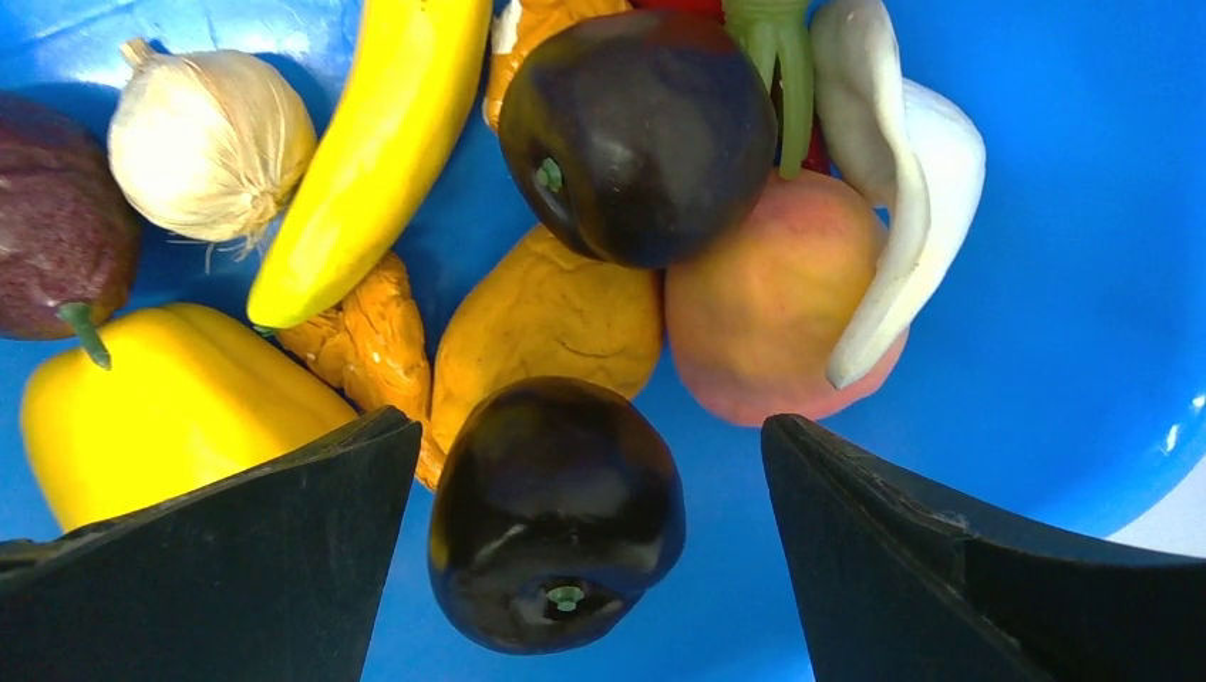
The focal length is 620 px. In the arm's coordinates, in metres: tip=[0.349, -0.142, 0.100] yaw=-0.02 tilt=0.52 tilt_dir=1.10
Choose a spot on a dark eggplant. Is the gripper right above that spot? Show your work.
Dark eggplant: pixel (639, 127)
Going straight down, the gripper lands at: (588, 413)
Error right in the image ~ 0.011 m
Error up in the image ~ 0.066 m
Image right, in the arm's axes = (cos(yaw), sin(yaw)) = (cos(-0.02), sin(-0.02)) = (1.000, -0.020)
Image up, in the arm's axes = (-sin(yaw), cos(yaw)) = (0.020, 1.000)
Move = error right * image right + error up * image up = 0.011 * (1.000, -0.020) + 0.066 * (0.020, 1.000) = (0.012, 0.066) m
Goal = tip + move = (0.349, -0.142) + (0.012, 0.066) = (0.361, -0.076) m
Distance to move = sqrt(0.012**2 + 0.066**2) = 0.067 m
Lined up (within 0.02 m)? 0.067 >= 0.02, so no
